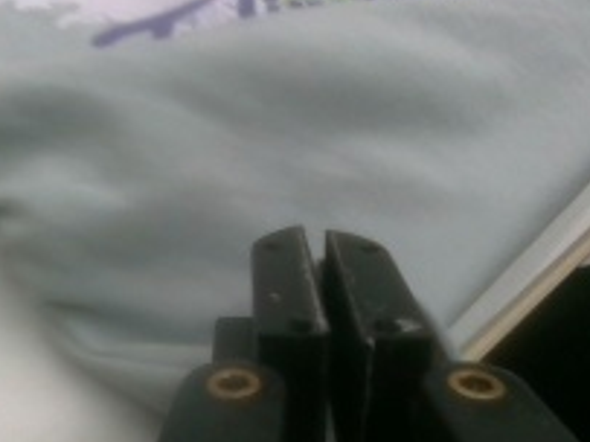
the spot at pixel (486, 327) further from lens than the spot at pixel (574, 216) no
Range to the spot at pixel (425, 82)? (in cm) 17.3 cm
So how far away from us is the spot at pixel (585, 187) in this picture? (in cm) 19.3 cm
